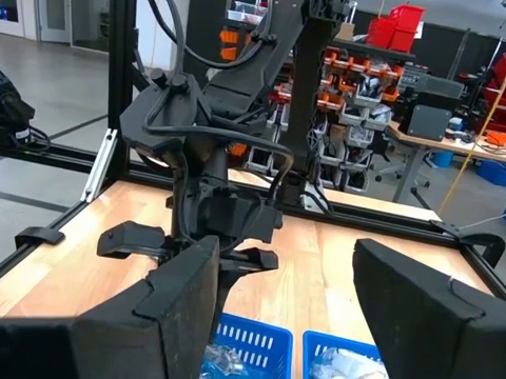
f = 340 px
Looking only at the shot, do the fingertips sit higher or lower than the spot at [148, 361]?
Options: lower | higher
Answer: higher
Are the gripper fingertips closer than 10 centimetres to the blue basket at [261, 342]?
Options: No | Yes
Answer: No
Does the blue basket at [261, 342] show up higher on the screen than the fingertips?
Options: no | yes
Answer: no
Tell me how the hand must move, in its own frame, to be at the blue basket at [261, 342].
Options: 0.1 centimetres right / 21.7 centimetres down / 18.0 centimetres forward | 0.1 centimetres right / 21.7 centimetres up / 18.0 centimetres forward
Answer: 0.1 centimetres right / 21.7 centimetres down / 18.0 centimetres forward
